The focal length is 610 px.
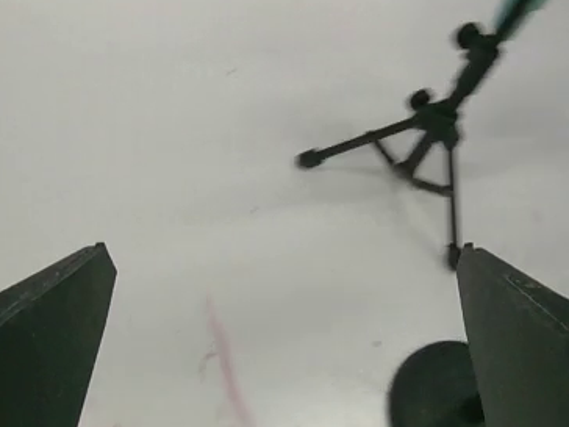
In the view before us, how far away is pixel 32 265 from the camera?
1.383 feet

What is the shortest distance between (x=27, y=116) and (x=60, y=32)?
0.096m

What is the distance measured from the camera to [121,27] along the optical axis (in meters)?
0.550

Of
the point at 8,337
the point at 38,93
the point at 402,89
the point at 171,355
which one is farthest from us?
the point at 402,89

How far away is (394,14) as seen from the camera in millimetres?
652

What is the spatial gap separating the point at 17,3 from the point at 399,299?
16.27 inches

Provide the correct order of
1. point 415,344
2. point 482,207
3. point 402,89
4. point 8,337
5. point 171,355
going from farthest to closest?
1. point 402,89
2. point 482,207
3. point 415,344
4. point 171,355
5. point 8,337

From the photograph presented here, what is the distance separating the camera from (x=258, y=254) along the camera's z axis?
1.528ft

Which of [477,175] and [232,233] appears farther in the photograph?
[477,175]

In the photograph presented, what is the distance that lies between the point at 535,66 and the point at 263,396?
48.2 cm

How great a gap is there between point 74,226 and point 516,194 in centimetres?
38.5

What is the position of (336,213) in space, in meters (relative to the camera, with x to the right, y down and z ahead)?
(0.043, 0.000, 0.501)

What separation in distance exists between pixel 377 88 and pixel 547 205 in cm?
19.5

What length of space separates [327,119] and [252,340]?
21.9 centimetres

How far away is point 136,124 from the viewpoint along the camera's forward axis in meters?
0.500

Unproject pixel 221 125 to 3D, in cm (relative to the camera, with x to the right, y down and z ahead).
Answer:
(-5.3, -7.4, 51.9)

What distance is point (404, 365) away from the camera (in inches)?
17.21

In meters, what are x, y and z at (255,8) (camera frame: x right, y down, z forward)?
(-0.029, -0.205, 0.605)

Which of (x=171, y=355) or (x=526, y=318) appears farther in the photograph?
(x=171, y=355)

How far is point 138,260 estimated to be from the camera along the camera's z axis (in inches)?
17.35

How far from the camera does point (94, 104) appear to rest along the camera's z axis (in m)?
0.500

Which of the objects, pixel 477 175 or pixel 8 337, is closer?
pixel 8 337

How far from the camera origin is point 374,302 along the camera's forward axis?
1.533 feet
